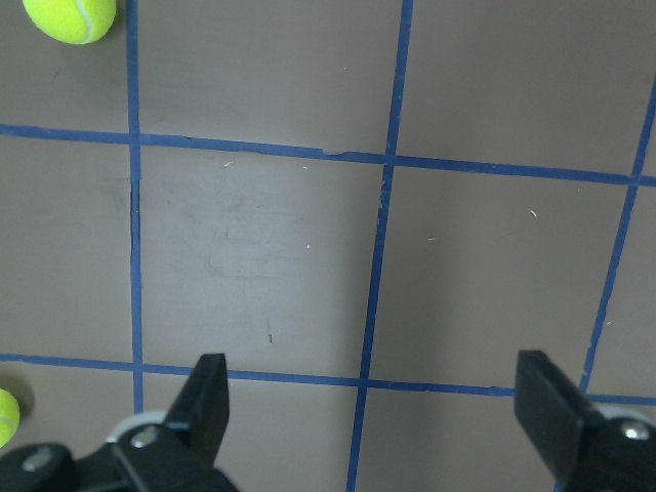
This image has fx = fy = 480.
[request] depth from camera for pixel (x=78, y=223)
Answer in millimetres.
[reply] I'd estimate 461 millimetres.
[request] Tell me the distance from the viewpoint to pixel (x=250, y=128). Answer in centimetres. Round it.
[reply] Looks like 44 centimetres.
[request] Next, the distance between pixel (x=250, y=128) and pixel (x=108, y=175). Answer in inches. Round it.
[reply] 6 inches or so.
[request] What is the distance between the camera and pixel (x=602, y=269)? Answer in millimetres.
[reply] 483 millimetres from the camera.
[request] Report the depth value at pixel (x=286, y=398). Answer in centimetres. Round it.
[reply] Pixel (x=286, y=398) sits about 51 centimetres away.
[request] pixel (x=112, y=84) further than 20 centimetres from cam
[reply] yes
